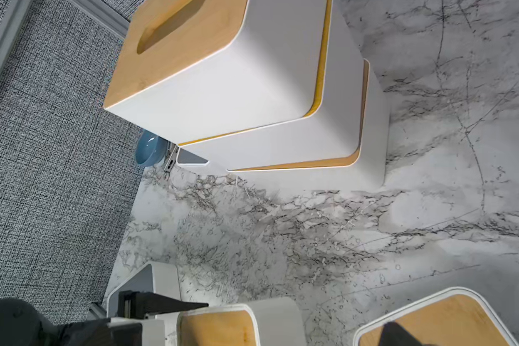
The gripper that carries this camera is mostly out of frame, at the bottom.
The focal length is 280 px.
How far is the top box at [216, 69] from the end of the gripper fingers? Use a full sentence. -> The distance from the fingertips to the top box at [216, 69] is 16.3 cm.
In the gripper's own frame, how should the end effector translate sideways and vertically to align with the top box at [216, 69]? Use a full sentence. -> The in-plane displacement from the gripper axis to the top box at [216, 69] amounts to 2.3 cm left and 6.6 cm up.
